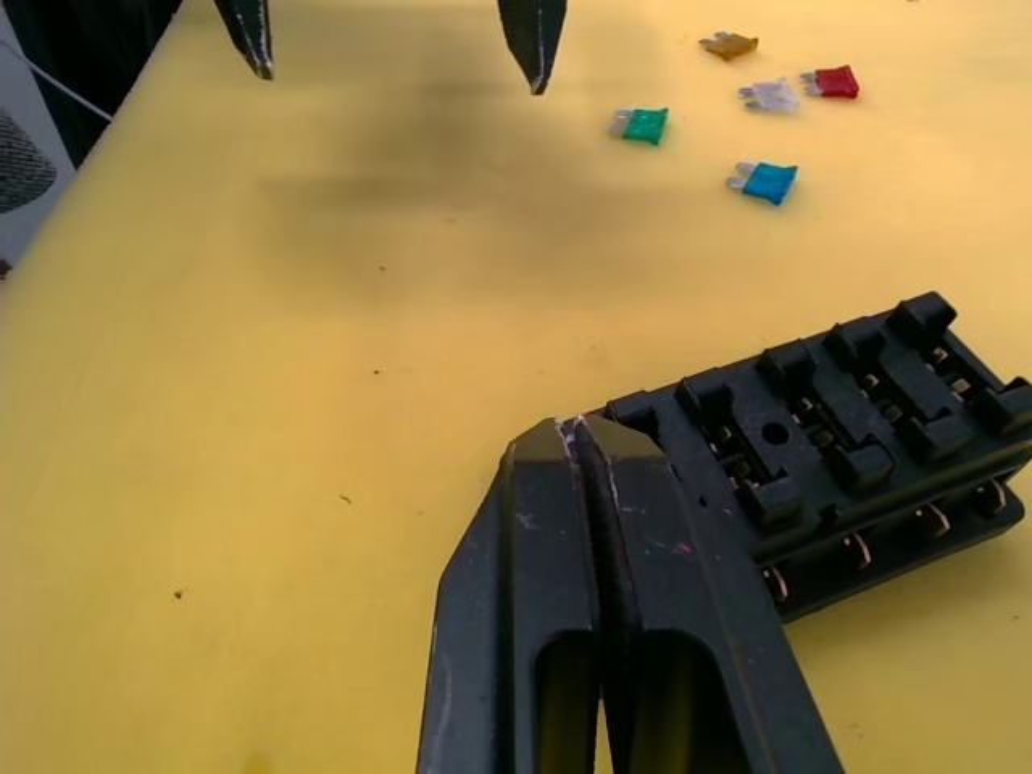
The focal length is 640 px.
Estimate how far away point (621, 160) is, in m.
0.214
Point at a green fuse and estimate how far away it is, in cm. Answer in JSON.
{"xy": [632, 124], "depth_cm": 22.0}
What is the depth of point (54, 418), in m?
0.149
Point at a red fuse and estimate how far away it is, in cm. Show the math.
Position in the image: (836, 81)
Edges: (807, 88), (856, 80)
Apparent size = sqrt((856 - 807)**2 + (88 - 80)**2) = 50 px
Real size ~ 1.8 cm
Depth = focal length * real size / apparent size = 640 * 1.8 / 50 = 23.0 cm
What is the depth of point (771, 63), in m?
0.254
